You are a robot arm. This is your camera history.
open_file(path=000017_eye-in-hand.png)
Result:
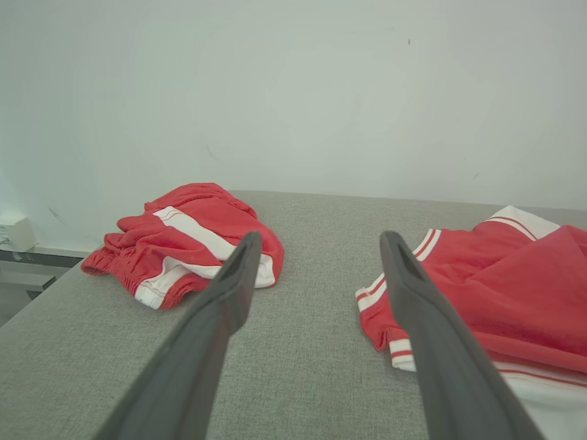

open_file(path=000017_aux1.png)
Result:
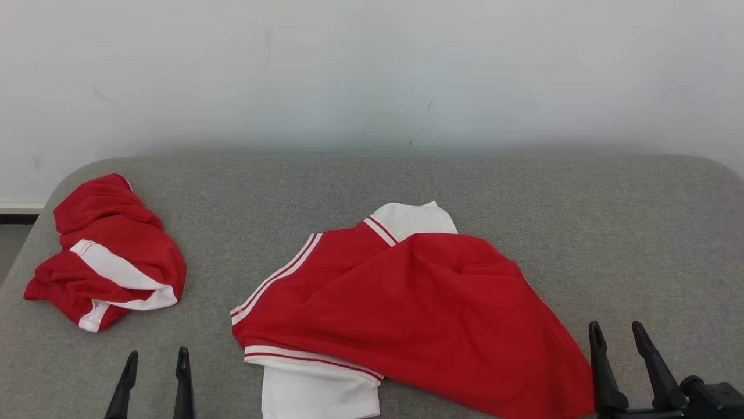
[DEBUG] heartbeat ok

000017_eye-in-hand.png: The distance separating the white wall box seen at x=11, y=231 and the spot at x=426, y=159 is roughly 1051 millimetres.
